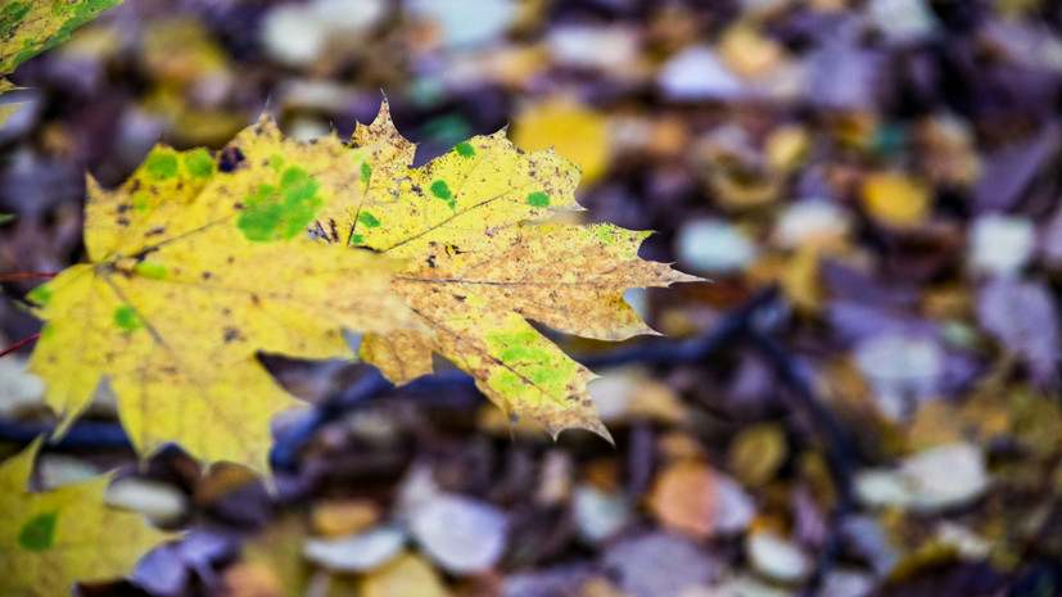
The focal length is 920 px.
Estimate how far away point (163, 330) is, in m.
0.307
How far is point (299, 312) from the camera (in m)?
0.309
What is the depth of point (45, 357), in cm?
29.6
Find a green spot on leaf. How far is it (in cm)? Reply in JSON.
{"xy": [281, 208], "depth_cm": 30.9}
